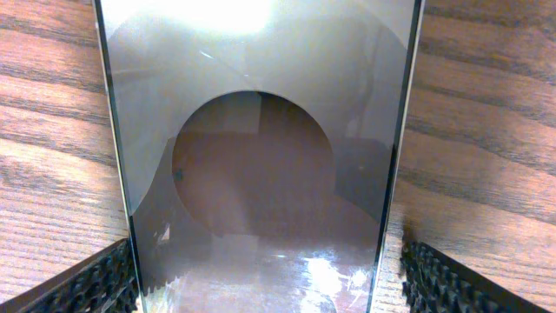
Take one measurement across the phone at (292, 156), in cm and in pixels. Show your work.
Physical span ≈ 7.8 cm
Opposite edges: (117, 156), (397, 156)
Span in pixels = 397 - 117 = 280 px
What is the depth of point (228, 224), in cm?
8.4
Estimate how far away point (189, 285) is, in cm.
9.2
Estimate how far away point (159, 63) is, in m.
0.07
